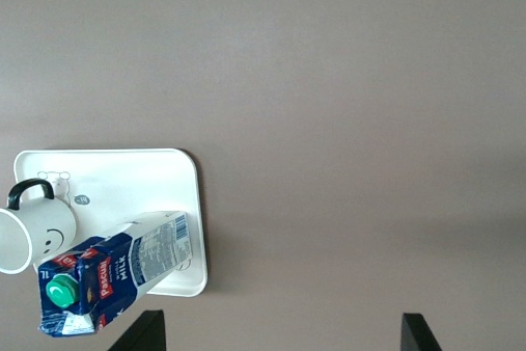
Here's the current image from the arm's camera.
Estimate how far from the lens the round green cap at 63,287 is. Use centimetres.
39.1
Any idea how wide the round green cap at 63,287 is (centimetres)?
3.4
